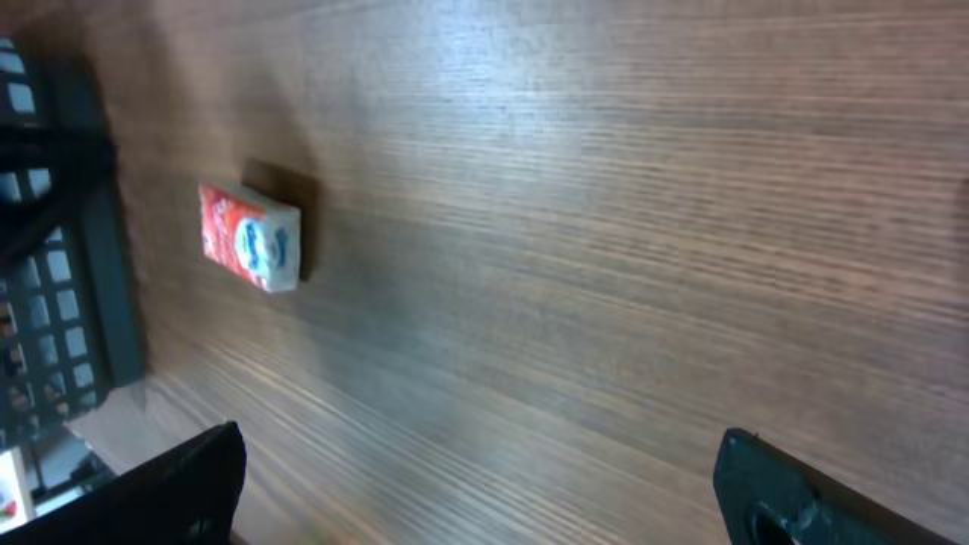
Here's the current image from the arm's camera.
Operator: Please report the distance between the lens and the small red plastic packet. Give it in inches.
Robot: 11.5
Operator: Determine whether the small red plastic packet is positioned to the right of the gripper in the frame. (yes/no)
Robot: no
